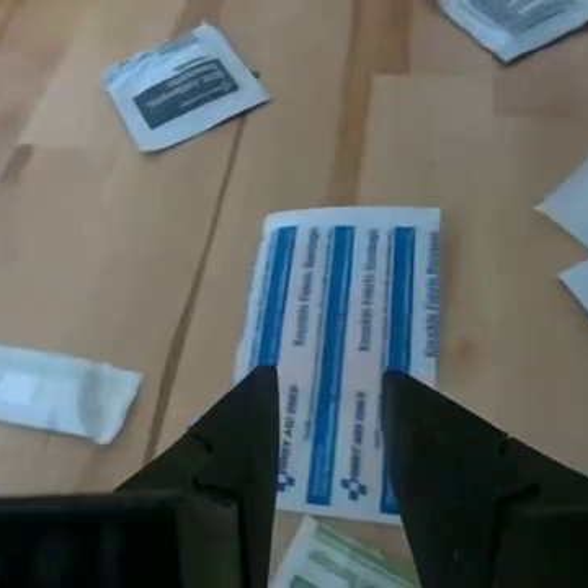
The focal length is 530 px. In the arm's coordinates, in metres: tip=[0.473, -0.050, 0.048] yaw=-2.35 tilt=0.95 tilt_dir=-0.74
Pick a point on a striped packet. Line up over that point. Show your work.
Striped packet: at (342, 356)
Where the gripper would land: (335, 439)
Gap right in the picture ≈ 0.003 m
Gap up in the picture ≈ 0.023 m
Picture right, in the arm's axes = (cos(yaw), sin(yaw)) = (cos(-2.35), sin(-2.35)) = (-0.703, -0.711)
Picture up, in the arm's axes = (-sin(yaw), cos(yaw)) = (0.711, -0.703)
Move = gap right × picture right + gap up × picture up = 0.003 × (-0.703, -0.711) + 0.023 × (0.711, -0.703) = (0.014, -0.018) m
Goal = tip + move = (0.473, -0.050) + (0.014, -0.018) = (0.487, -0.068) m
Distance to move = √(0.014² + (-0.018)²) = 0.023 m
Lined up to begin with (within 0.02 m)? 0.023 ≥ 0.02, so no
